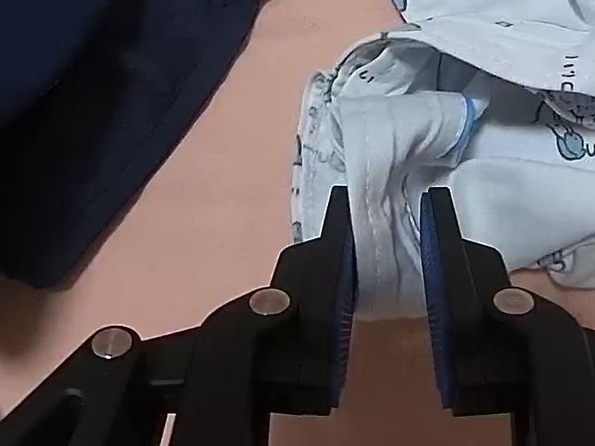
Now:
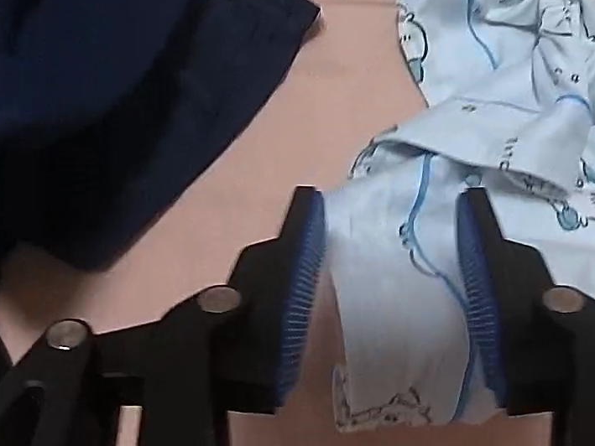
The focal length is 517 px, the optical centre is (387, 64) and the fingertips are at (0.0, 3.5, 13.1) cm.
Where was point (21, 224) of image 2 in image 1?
out of view
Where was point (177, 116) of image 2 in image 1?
[128, 105]
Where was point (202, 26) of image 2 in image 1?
[149, 4]
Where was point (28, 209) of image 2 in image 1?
out of view
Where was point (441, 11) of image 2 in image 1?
out of view
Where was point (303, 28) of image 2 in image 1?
out of view
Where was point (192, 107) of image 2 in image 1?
[145, 93]
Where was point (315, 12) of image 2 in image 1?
out of view
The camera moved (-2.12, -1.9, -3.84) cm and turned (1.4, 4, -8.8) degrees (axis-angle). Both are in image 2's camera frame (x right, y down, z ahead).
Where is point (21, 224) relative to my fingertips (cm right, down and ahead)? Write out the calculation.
In image 1: out of view, so can't triangulate
Estimated depth ~ 16.5 cm
Right of the camera ~ -15.0 cm
Down from the camera ~ 6.6 cm
Offset = (right, down, depth) - fingertips = (-15.0, 6.6, 16.5) - (0.0, 3.5, 13.1) = (-15.0, 3.1, 3.4) cm
Between the fingers? no
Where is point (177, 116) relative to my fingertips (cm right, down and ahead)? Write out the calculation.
In image 1: (128, 105)
Lens distortion: too large to triangulate
Estimated depth ~ 20.7 cm
Right of the camera ~ -8.9 cm
Down from the camera ~ 2.2 cm
Offset = (right, down, depth) - fingertips = (-8.9, 2.2, 20.7) - (0.0, 3.5, 13.1) = (-8.9, -1.3, 7.6) cm
Between the fingers? no
